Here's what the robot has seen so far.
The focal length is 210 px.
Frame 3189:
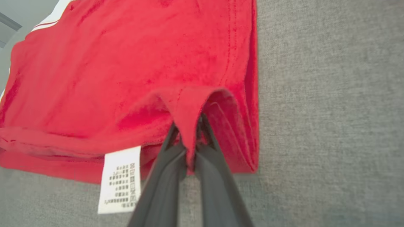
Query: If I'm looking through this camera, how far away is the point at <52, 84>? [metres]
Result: The camera is 0.233 m from the point at <52, 84>.
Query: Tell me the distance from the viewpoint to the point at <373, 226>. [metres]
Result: It's about 0.097 m away.
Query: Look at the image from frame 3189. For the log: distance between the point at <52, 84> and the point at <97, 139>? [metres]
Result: Close to 0.123 m.
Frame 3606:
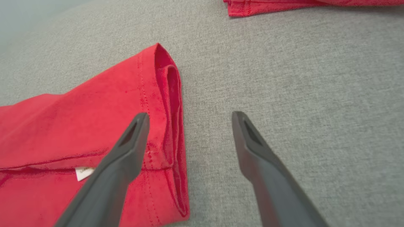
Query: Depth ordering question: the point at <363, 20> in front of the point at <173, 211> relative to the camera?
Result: No.
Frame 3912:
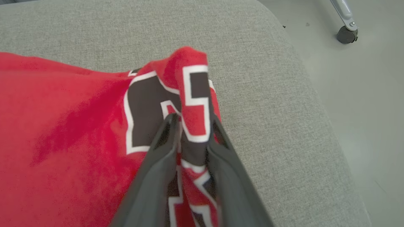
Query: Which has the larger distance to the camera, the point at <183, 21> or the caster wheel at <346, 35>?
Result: I'd go with the caster wheel at <346, 35>.
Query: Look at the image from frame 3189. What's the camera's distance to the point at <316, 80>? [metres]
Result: Somewhere near 0.121 m.
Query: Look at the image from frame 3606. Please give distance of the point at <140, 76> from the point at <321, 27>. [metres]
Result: ~0.140 m
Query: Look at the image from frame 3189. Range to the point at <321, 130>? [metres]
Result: I'd estimate 0.114 m.
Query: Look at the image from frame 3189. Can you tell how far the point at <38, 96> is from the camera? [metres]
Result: Roughly 0.243 m from the viewpoint.
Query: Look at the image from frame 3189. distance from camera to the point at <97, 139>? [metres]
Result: The camera is 0.170 m from the point at <97, 139>.
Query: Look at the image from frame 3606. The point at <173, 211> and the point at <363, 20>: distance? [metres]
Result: ~0.182 m
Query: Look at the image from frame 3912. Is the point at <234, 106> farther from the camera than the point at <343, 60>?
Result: No.
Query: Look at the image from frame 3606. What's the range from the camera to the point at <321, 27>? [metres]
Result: The camera is 0.160 m from the point at <321, 27>.
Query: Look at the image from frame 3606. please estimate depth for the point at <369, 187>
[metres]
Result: 0.112 m from the camera.
